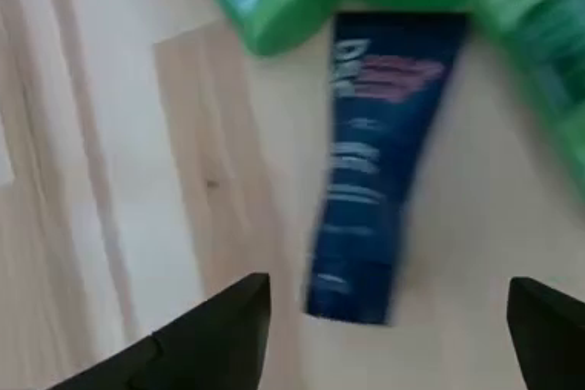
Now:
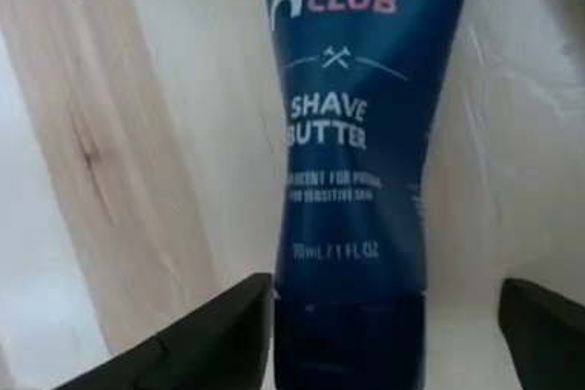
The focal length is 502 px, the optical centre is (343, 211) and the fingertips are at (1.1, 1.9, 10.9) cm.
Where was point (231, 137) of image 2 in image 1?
[301, 177]
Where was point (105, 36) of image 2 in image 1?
[227, 111]
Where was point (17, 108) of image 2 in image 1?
[168, 153]
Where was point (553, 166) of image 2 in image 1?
[505, 199]
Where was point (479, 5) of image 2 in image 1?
[458, 111]
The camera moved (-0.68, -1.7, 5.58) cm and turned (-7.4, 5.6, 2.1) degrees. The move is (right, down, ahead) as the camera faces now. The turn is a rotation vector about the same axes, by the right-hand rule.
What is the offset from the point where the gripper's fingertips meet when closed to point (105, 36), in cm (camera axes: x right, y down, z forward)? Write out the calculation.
In image 1: (227, 111)
Lens distortion: small
Without the rotation = (227, 111) rotated by (7.4, -5.6, -2.1) degrees = (164, 43)
Shift in x = 164 - 105 = 59 px
Pixels from centre = 164 - 343 = -179 px
Depth = (focal length * move right - pixels from centre * move ahead) / shift = (502 * (-0.68) - (-179) * 5.58) / 59 = (-341.36 - (-998.82)) / 59 = 657.46 / 59 = 11.1 cm
Right of the camera = (x - centre x) * depth / focal length = (105 - 343) * 11.1 / 502 = -5.3 cm
Down from the camera = (y - centre y) * depth / focal length = (36 - 211) * 11.1 / 502 = -3.9 cm
From the fingertips = (right, down, depth) - fingertips = (-5.3, -3.9, 11.1) - (1.1, 1.9, 10.9) = (-6.4, -5.8, 0.2) cm
Between the fingers? no
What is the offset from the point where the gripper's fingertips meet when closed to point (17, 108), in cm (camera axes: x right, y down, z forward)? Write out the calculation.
In image 1: (168, 153)
Lens distortion: small
Without the rotation = (168, 153) rotated by (7.4, -5.6, -2.1) degrees = (102, 90)
Shift in x = 102 - 17 = 85 px
Pixels from centre = 102 - 343 = -241 px
Depth = (focal length * move right - pixels from centre * move ahead) / shift = (502 * (-0.68) - (-241) * 5.58) / 85 = (-341.36 - (-1344.78)) / 85 = 1003.42 / 85 = 11.8 cm
Right of the camera = (x - centre x) * depth / focal length = (17 - 343) * 11.8 / 502 = -7.7 cm
Down from the camera = (y - centre y) * depth / focal length = (108 - 211) * 11.8 / 502 = -2.4 cm
From the fingertips = (right, down, depth) - fingertips = (-7.7, -2.4, 11.8) - (1.1, 1.9, 10.9) = (-8.8, -4.3, 0.9) cm
Between the fingers? no
